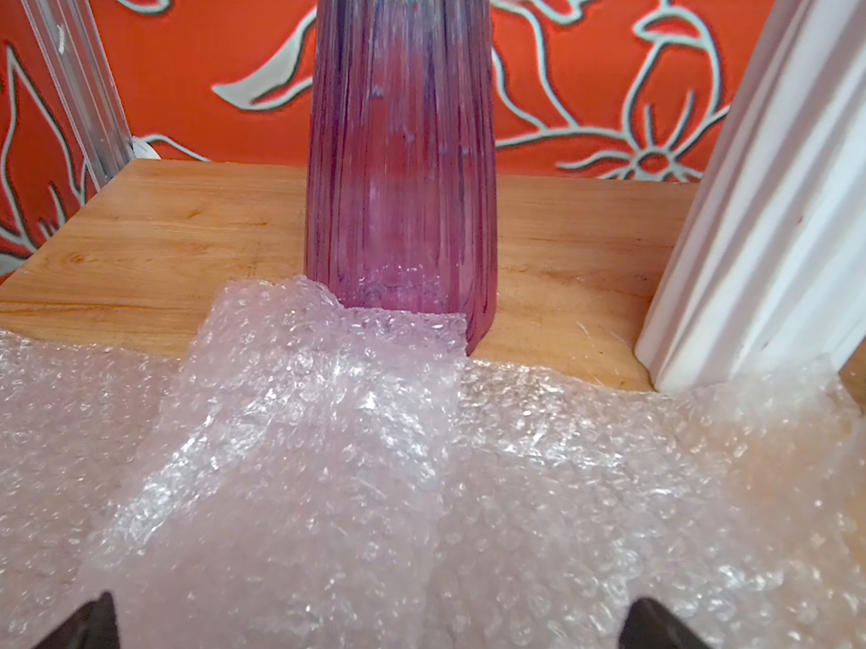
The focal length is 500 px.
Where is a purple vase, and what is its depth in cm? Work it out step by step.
Position in the image: (399, 140)
Endpoints: (311, 130), (493, 130)
Apparent size = 493 - 311 = 182 px
True size ≈ 7.4 cm
Distance from the camera = focal length × true size / apparent size = 500 × 7.4 / 182 = 20.3 cm
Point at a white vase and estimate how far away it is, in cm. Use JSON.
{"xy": [840, 140], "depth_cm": 16.1}
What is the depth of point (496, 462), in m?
0.21
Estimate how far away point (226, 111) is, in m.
0.46
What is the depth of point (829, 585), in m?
0.15
